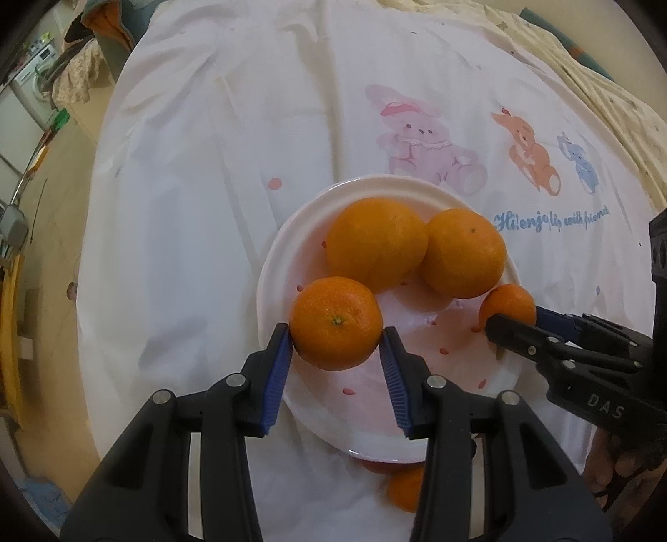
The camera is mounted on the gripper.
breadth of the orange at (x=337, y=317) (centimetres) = 4.0
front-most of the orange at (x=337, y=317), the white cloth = orange
